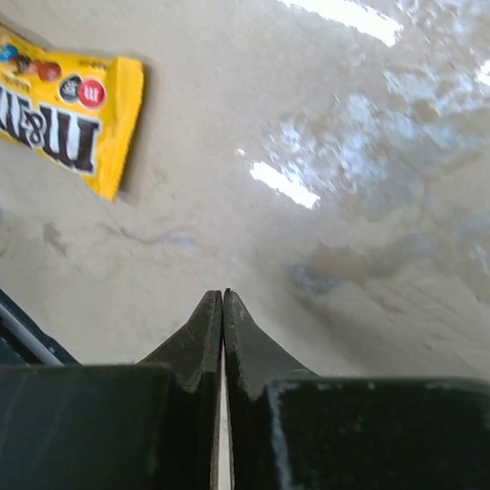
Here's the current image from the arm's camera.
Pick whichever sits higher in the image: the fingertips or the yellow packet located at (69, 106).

In the image, the yellow packet located at (69, 106) appears higher than the fingertips.

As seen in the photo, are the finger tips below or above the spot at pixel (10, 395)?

The finger tips appear above the spot at pixel (10, 395) in the photo.

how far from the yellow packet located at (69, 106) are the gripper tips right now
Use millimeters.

That's about 114 mm.

